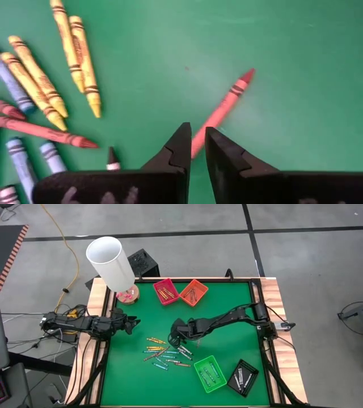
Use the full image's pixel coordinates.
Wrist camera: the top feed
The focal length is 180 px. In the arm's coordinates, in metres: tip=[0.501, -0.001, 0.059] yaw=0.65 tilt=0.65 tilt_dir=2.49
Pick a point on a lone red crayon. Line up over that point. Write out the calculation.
Lone red crayon: pixel (223, 110)
Where the gripper would land: (205, 137)
Error right in the image: about 0.014 m
Error up in the image: about 0.020 m
Image right, in the arm's axes = (cos(yaw), sin(yaw)) = (cos(0.65), sin(0.65)) = (0.796, 0.605)
Image up, in the arm's axes = (-sin(yaw), cos(yaw)) = (-0.605, 0.796)
Move = error right * image right + error up * image up = 0.014 * (0.796, 0.605) + 0.020 * (-0.605, 0.796) = (-0.001, 0.024) m
Target = tip + move = (0.501, -0.001) + (-0.001, 0.024) = (0.500, 0.023) m
Distance to move = sqrt((-0.001)^2 + 0.024^2) = 0.024 m
Lined up already (within 0.02 m)? 0.024 >= 0.02, so no
